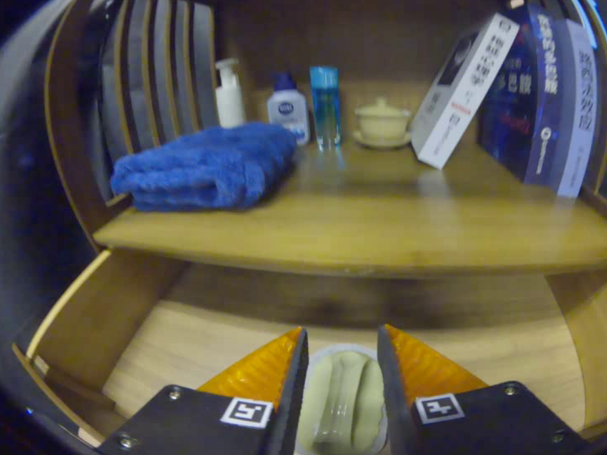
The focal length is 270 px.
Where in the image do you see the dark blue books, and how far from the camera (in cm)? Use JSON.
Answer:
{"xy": [537, 92], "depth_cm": 16.6}

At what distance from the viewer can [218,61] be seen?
39.5 cm

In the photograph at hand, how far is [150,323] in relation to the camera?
0.923ft

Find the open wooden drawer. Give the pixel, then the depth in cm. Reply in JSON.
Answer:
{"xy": [187, 333], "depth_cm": 26.4}

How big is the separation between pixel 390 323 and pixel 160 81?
0.450 metres

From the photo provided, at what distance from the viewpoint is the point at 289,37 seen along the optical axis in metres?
0.360

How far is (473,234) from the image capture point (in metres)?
0.169

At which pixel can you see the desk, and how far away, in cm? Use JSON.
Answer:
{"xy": [380, 225], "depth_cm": 19.6}

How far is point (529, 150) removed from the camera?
0.209 metres

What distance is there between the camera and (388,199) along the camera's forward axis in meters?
0.232

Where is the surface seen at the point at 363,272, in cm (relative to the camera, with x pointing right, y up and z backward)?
(3.6, -3.2, -16.1)

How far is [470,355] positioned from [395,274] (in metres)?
0.141

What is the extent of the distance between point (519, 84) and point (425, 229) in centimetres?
24.8

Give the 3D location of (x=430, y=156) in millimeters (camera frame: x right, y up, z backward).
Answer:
(144, 96, -283)

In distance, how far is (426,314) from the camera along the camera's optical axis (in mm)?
245

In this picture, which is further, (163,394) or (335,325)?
(335,325)

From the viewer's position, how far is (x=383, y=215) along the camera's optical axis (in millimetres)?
209

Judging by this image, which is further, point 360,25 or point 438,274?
point 360,25

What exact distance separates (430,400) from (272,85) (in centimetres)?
51.2

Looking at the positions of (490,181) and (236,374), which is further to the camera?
(490,181)
